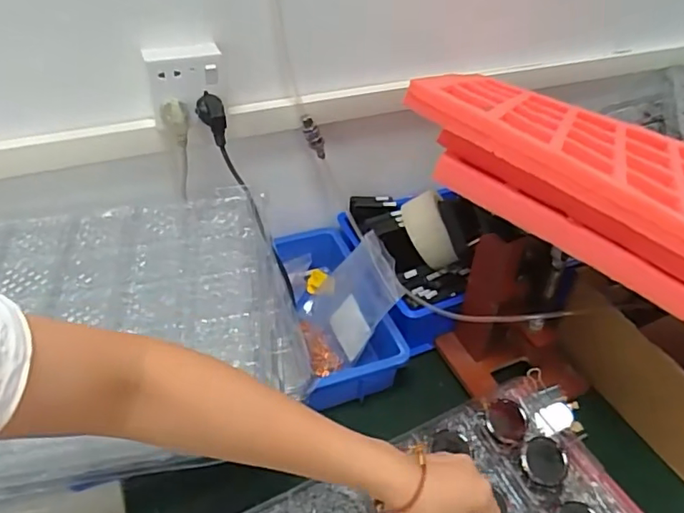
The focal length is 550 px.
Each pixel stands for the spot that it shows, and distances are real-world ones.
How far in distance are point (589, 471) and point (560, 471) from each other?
0.033m

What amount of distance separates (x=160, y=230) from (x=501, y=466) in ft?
1.489

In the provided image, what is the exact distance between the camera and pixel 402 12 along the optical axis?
0.779 meters

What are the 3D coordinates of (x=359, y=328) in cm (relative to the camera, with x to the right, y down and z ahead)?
(2.5, 9.2, 73.7)

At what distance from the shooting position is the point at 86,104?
0.634m

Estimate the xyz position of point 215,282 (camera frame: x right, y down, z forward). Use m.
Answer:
(-0.132, 0.026, 0.589)

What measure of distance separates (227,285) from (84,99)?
27.3 centimetres

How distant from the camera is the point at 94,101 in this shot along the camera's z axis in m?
0.634

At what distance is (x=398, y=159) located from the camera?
0.864 meters

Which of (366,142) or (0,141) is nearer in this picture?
(0,141)

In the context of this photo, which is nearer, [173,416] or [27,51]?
[173,416]

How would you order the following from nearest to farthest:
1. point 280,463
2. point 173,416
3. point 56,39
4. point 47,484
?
point 173,416 → point 280,463 → point 47,484 → point 56,39

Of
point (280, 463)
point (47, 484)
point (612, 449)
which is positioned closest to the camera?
point (280, 463)

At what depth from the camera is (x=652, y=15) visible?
45.59 inches

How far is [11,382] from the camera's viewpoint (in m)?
0.265

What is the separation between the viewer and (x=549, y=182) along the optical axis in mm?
518

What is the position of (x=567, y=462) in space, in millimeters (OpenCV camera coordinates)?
(229, 207, 564)

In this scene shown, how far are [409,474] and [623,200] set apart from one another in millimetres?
299

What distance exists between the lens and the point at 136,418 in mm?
356

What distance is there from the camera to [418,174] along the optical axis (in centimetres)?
87.5

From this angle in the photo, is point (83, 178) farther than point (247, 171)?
No

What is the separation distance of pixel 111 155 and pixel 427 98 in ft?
1.294

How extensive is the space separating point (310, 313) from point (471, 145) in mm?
389
